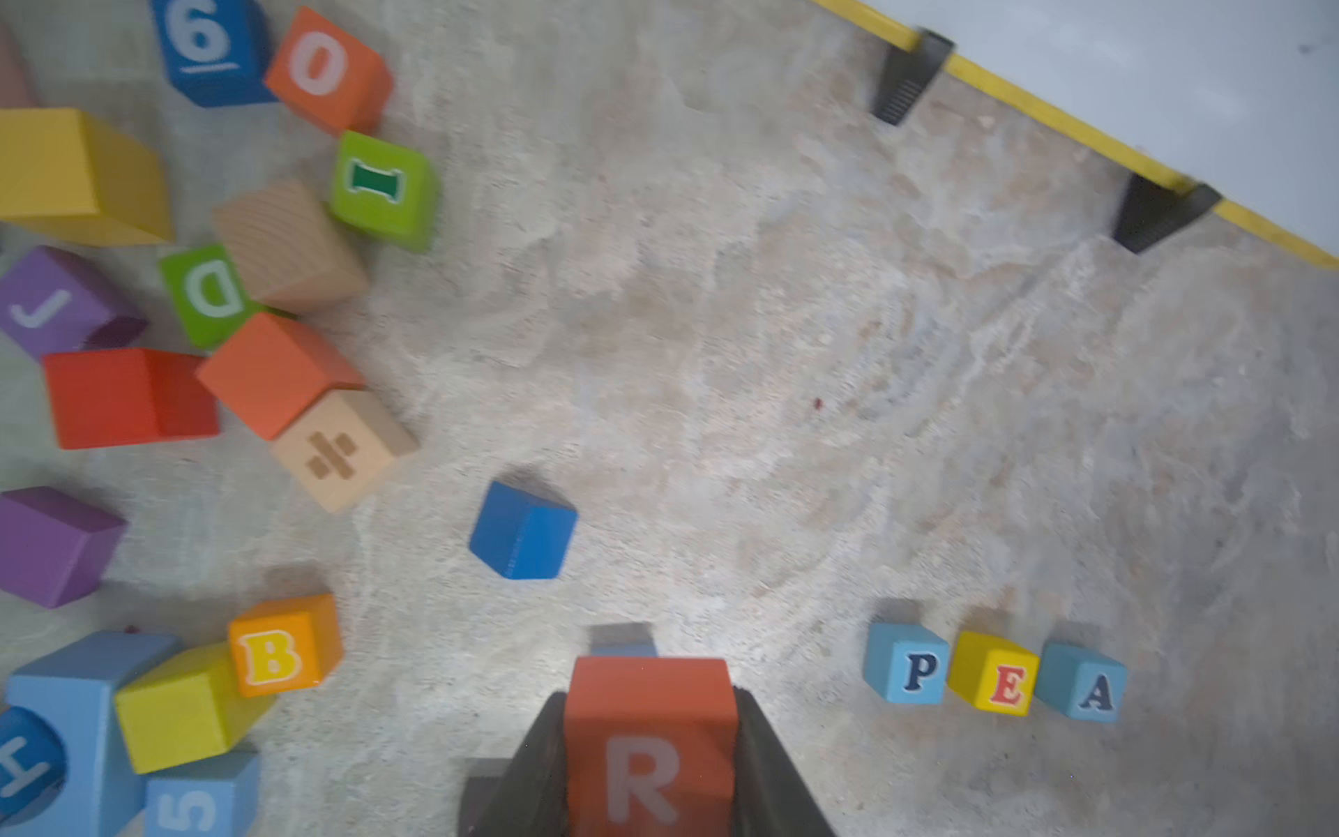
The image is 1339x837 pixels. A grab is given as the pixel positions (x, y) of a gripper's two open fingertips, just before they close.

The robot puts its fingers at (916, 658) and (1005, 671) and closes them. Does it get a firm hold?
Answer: No

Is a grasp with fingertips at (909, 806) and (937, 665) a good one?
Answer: No

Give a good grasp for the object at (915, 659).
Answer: [[890, 712], [907, 598]]

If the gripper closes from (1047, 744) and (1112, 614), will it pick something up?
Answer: Yes

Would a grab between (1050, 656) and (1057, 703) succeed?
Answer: No

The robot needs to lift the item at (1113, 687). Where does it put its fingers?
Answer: [[1056, 733], [1100, 621]]

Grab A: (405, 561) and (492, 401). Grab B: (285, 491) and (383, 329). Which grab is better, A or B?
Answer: B

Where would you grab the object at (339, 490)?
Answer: [[236, 435], [391, 356]]

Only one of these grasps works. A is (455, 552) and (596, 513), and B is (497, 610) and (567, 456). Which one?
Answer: B

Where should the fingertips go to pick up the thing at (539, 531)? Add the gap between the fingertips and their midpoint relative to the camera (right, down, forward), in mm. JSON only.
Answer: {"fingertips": [[505, 591], [545, 470]], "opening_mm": 50, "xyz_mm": [-53, 37, 195]}

